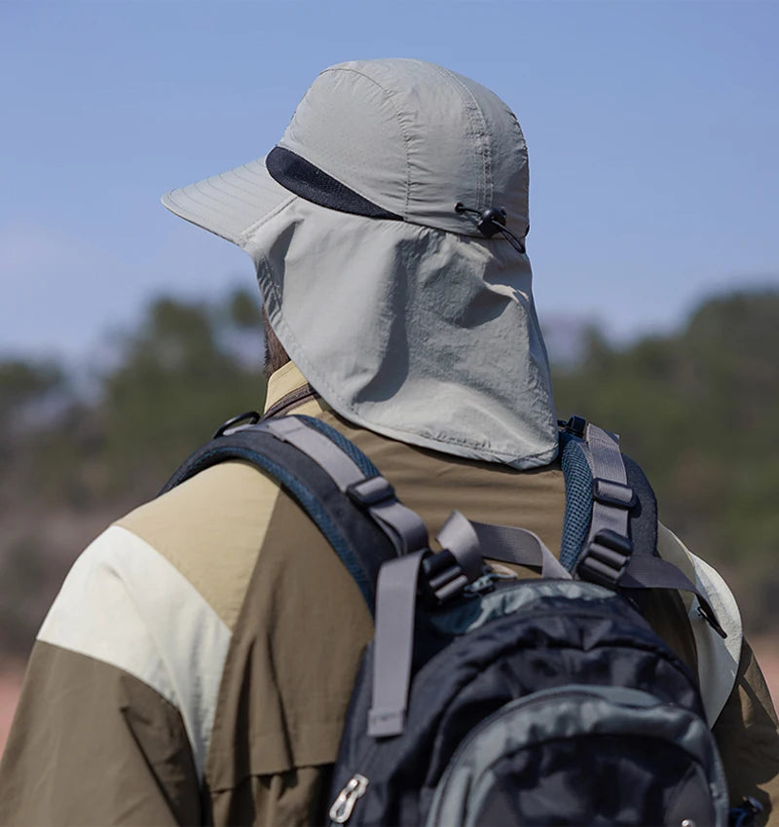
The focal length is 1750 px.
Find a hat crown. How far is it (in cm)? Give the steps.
Position in the image: (413, 140)
Edge pixels: (302, 101), (526, 181)
Size in pixels = √((526 - 302)² + (181 - 101)²) = 238 px
Actual size ≈ 19.6 cm
Depth = focal length · actual size / size in pixels = 1750 · 19.6 / 238 = 144.1 cm
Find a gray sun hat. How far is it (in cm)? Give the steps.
Position in the image: (399, 258)
Edge pixels: (315, 83), (501, 462)
Size in pixels = √((501 - 315)² + (462 - 83)²) = 422 px
Actual size ≈ 34.8 cm
Depth = focal length · actual size / size in pixels = 1750 · 34.8 / 422 = 144.3 cm
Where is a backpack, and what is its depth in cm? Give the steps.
Position in the image: (501, 647)
Edge pixels: (237, 417), (723, 826)
Size in pixels = √((723 - 237)² + (826 - 417)²) = 635 px
Actual size ≈ 45.9 cm
Depth = focal length · actual size / size in pixels = 1750 · 45.9 / 635 = 126.5 cm
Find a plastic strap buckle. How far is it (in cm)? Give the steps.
Position in the image: (605, 558)
Edge pixels: (590, 581), (621, 534)
Size in pixels = √((621 - 590)² + (581 - 534)²) = 56 px
Actual size ≈ 4.4 cm
Depth = focal length · actual size / size in pixels = 1750 · 4.4 / 56 = 137.5 cm
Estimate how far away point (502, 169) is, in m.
1.472
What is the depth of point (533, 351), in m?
1.484
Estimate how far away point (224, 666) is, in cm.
126.3
